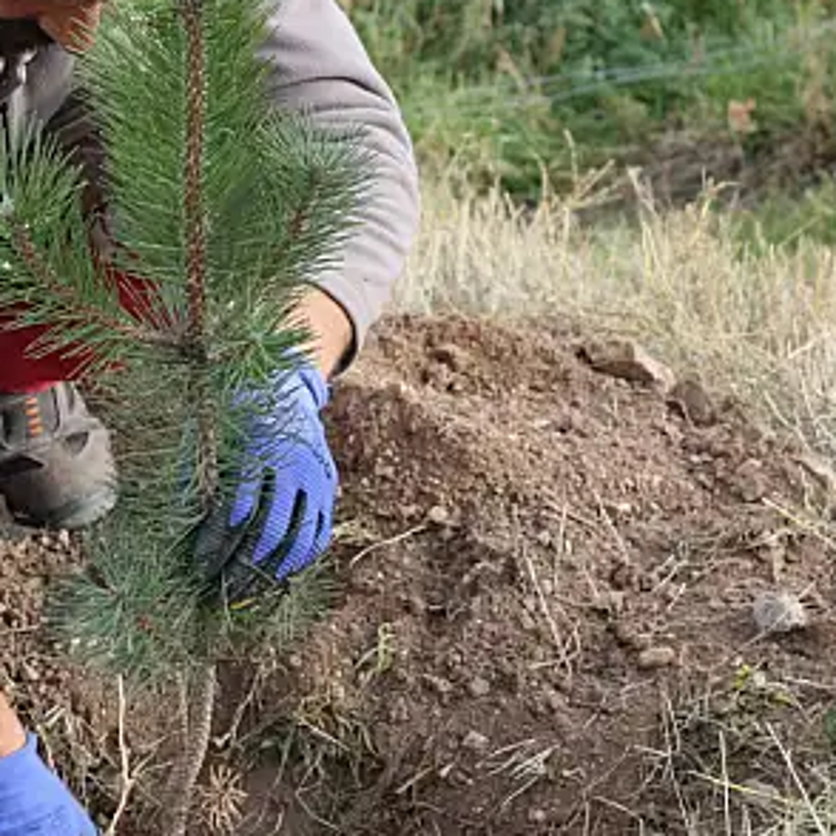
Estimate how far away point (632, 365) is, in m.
3.07
